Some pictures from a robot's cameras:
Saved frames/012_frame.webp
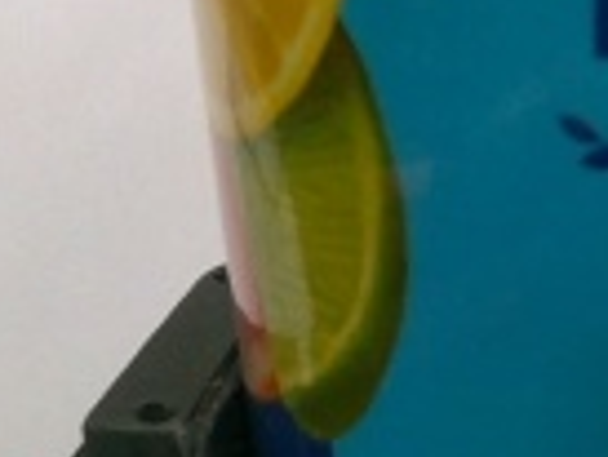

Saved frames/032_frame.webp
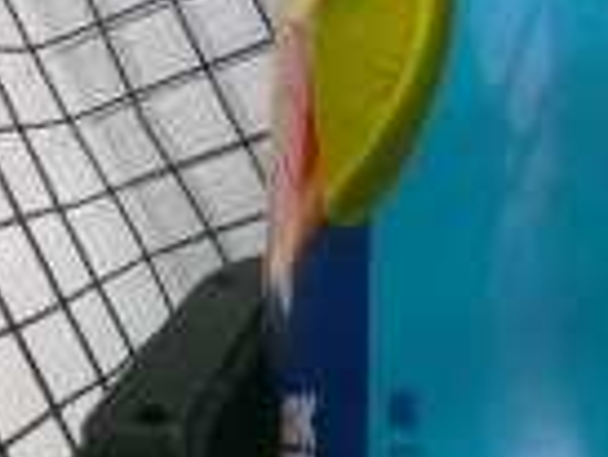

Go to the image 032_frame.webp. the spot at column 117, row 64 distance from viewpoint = 17.2 centimeters.
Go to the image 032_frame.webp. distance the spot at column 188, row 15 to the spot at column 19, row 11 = 2.9 centimeters.
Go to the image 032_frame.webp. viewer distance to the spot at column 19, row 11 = 17.4 centimeters.
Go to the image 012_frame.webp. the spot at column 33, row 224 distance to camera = 27.6 centimeters.
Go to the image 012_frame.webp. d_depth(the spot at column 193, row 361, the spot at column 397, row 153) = 3.0 centimeters.
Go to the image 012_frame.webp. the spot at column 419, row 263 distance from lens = 5.3 centimeters.
